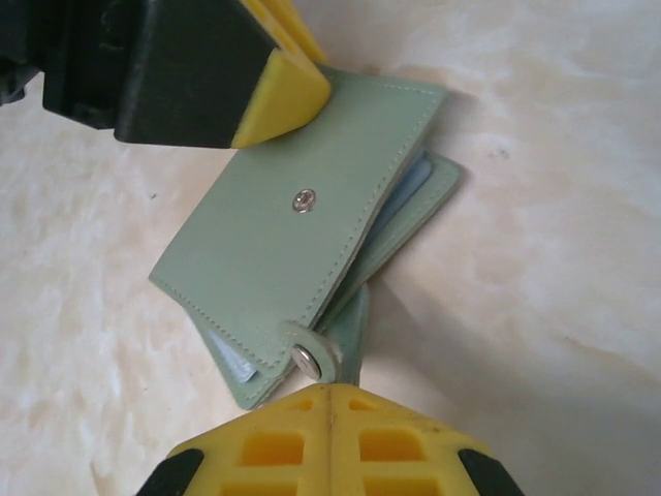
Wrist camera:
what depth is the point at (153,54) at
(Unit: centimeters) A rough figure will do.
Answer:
11 cm.
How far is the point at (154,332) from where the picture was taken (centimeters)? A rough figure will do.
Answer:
17 cm.
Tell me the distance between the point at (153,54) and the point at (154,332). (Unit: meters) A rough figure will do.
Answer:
0.11 m.
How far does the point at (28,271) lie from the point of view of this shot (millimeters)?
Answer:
235 mm.
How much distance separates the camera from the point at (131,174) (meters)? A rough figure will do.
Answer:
0.22 m.
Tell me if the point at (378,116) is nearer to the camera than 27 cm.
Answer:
Yes.
